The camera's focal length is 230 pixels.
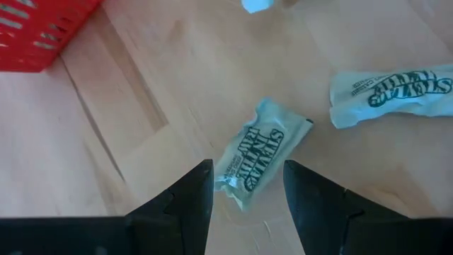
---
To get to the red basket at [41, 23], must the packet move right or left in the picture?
Left.
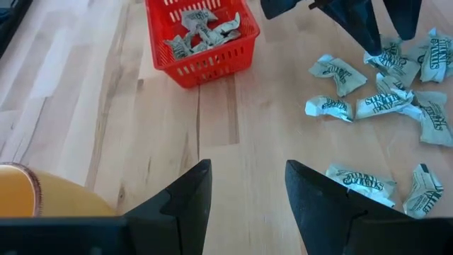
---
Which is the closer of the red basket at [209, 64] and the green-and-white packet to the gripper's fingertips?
The red basket.
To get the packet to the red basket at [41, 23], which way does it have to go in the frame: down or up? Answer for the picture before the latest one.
Up.
